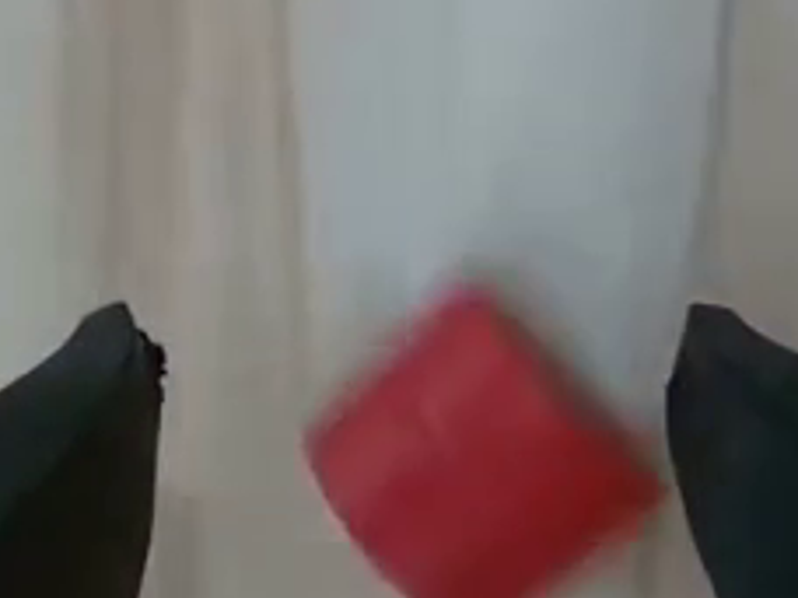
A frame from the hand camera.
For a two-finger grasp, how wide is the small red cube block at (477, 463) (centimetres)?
Roughly 3.1 centimetres.
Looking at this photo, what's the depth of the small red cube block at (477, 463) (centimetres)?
Approximately 11.8 centimetres.
